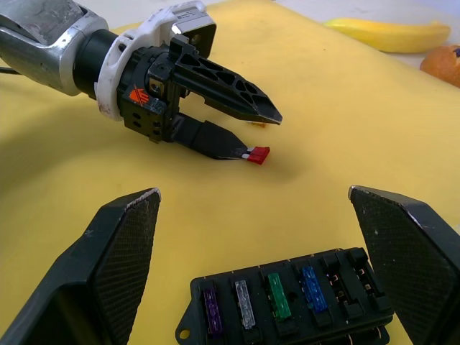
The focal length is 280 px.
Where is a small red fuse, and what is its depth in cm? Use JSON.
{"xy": [258, 154], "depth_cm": 24.8}
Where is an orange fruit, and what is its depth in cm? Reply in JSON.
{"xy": [441, 63], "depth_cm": 33.9}
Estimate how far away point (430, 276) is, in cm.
6.3
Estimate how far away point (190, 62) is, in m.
0.188
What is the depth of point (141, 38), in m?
0.193
